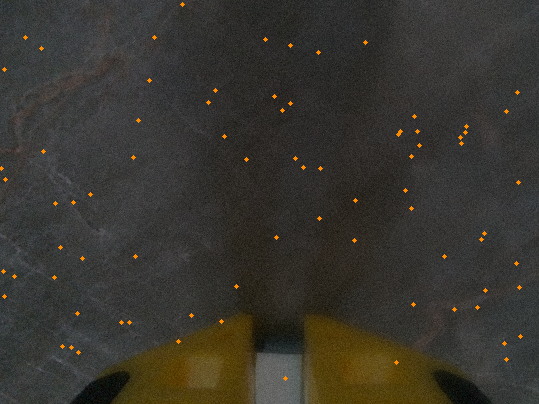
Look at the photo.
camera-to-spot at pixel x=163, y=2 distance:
6.0 centimetres.
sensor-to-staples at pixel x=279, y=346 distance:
9.5 centimetres.
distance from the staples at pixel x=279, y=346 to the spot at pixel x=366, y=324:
2.3 centimetres.
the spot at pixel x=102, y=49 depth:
6.5 centimetres.
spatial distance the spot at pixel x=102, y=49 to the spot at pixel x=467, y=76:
6.4 centimetres.
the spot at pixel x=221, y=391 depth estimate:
5.9 centimetres.
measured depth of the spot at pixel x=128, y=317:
9.5 centimetres.
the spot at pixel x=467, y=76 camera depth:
6.2 centimetres.
